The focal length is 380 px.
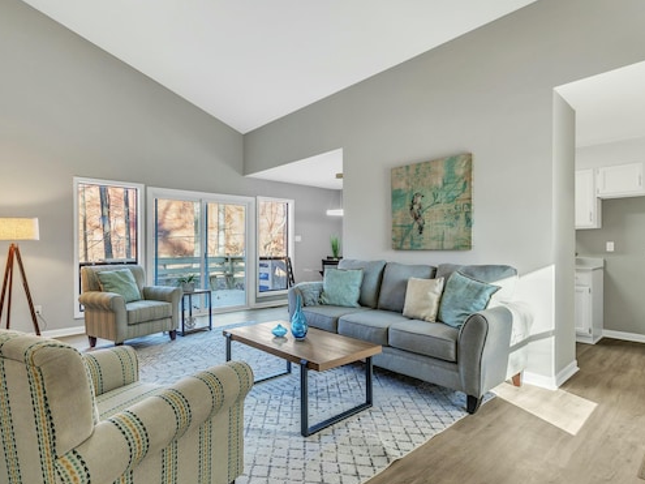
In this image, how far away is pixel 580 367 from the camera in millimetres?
3620

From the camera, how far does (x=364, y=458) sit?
205cm

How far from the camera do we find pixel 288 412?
8.45 ft

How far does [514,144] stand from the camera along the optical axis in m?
3.35

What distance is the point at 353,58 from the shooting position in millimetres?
4178

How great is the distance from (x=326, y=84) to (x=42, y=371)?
458cm

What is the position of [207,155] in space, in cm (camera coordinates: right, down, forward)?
(-190, -141, 614)

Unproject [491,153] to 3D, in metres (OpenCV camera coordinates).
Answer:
(1.53, -0.81, 3.50)

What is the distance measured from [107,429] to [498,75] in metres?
3.82

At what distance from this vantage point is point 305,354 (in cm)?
242

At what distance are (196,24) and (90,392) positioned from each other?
415 cm

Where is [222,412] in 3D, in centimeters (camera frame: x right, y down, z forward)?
(-42, 71, 154)

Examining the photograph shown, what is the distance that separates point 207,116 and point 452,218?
4363mm

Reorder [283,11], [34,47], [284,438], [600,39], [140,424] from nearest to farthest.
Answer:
[140,424], [284,438], [600,39], [283,11], [34,47]

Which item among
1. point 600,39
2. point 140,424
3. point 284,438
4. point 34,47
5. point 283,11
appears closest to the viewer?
point 140,424

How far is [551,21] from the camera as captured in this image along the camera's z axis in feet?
10.2

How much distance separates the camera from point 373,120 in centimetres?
452

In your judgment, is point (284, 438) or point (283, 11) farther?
point (283, 11)

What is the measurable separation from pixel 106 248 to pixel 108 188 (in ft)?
2.72

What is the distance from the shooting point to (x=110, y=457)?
1.02 metres

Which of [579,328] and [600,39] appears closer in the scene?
[600,39]

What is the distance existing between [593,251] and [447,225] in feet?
7.94

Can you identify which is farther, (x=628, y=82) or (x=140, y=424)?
(x=628, y=82)
